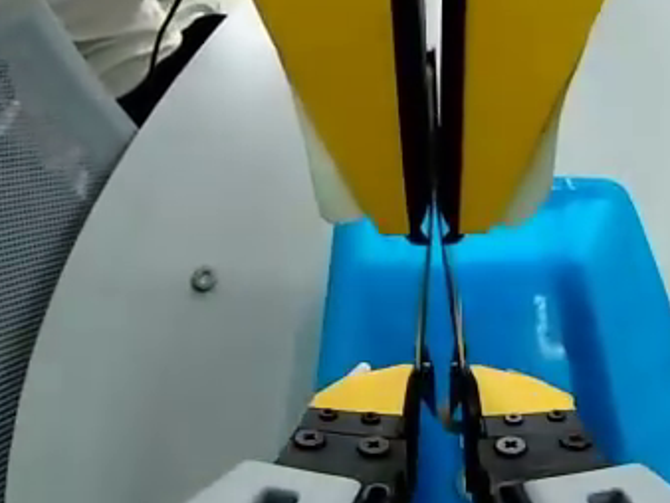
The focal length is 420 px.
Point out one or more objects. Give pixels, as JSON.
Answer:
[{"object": "tweezers", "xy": [427, 292]}]

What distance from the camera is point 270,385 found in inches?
7.08

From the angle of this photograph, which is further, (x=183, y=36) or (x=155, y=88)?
(x=183, y=36)

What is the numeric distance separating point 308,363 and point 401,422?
0.342ft

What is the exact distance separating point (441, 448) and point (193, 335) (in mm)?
125

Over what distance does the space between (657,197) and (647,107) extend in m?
0.103

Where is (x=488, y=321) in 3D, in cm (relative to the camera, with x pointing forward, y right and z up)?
(17.6, 6.6, -3.3)

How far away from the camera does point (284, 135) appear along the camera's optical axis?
0.277 meters

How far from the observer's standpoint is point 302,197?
0.792ft

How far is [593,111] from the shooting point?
0.249 meters

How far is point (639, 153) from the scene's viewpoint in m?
0.219

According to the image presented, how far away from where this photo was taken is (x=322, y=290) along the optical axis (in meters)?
0.204

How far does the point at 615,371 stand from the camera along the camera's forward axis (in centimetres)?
14.0

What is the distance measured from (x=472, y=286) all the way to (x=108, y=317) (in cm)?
19.7

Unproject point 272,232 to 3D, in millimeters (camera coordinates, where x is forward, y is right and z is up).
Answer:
(229, -34, 9)

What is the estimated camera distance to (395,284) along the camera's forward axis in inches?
7.69

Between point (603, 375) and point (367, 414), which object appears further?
point (603, 375)
